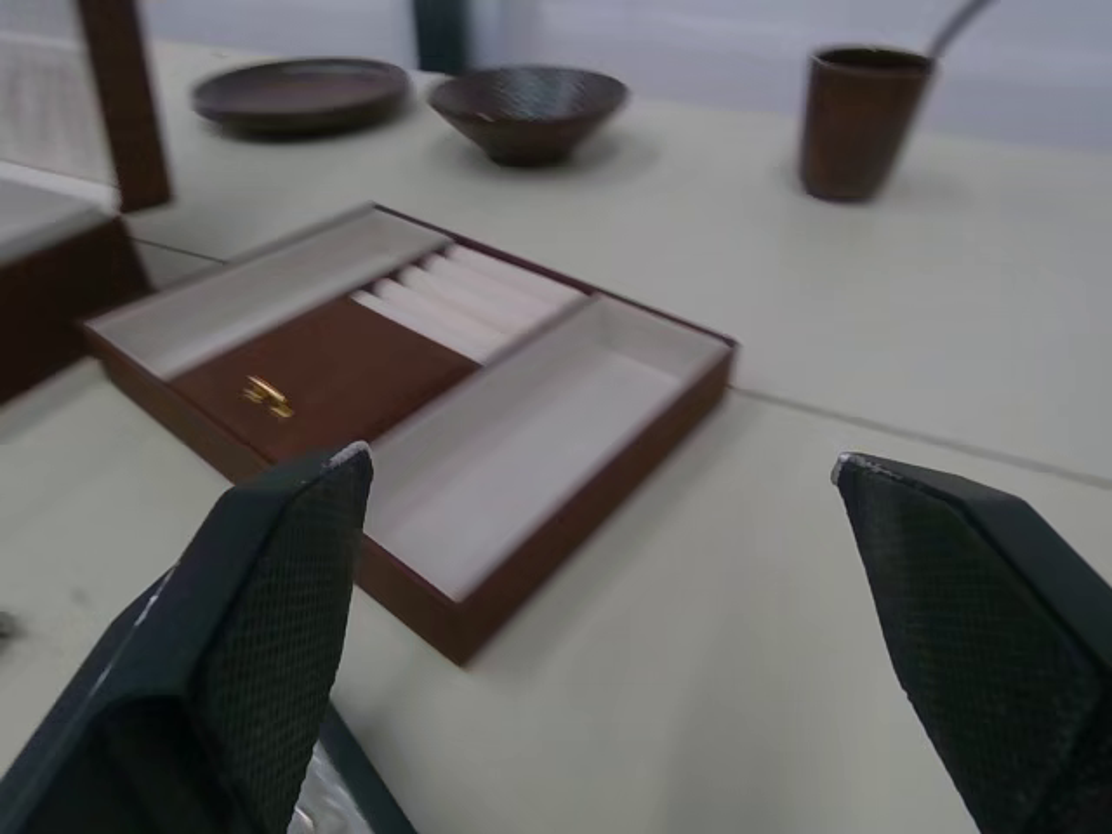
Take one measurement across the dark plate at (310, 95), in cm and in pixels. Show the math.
Real span: about 16.8 cm
Edge pixels: (193, 103), (408, 90)
Apparent span = sqrt((408 - 193)^2 + (103 - 90)^2) = 215 px
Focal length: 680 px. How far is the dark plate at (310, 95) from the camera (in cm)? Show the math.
Distance = focal length * real span / apparent span = 680 * 16.8 / 215 = 53.1 cm
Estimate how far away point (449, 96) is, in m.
0.483
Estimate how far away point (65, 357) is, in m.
0.287
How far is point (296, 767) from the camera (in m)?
0.073
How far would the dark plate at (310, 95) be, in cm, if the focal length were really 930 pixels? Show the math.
Distance = focal length * real span / apparent span = 930 * 16.8 / 215 = 72.7 cm
